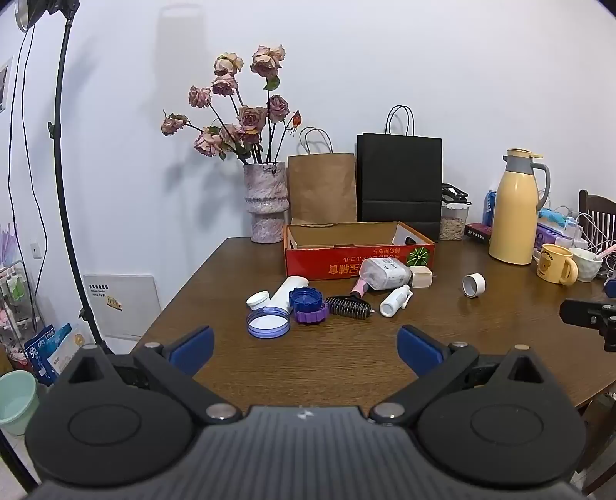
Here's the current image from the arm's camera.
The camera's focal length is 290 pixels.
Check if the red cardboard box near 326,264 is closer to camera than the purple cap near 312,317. no
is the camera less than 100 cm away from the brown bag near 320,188 yes
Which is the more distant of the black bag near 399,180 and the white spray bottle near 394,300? the black bag
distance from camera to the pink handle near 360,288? 52.0 cm
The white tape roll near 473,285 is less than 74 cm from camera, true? yes
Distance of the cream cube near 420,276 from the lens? 54.3 cm
